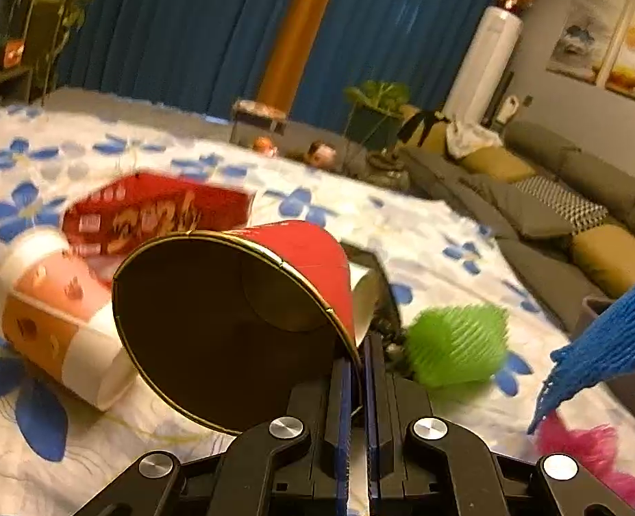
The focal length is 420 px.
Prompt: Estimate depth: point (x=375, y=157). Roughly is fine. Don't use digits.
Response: One hundred eleven centimetres

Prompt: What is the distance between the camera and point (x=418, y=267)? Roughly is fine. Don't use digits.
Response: Forty-seven centimetres

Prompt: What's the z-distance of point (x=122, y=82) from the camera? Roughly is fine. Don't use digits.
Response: Two hundred eighty centimetres

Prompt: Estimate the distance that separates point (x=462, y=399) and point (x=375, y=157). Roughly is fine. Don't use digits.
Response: Ninety centimetres

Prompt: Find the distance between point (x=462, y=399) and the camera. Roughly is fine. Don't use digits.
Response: Twenty-nine centimetres

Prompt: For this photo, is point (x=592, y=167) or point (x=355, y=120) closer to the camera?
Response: Point (x=355, y=120)

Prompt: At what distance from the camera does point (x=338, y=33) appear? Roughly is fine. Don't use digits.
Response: Two hundred ninety-one centimetres

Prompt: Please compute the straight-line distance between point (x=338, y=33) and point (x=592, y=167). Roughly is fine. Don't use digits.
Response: Two hundred ten centimetres

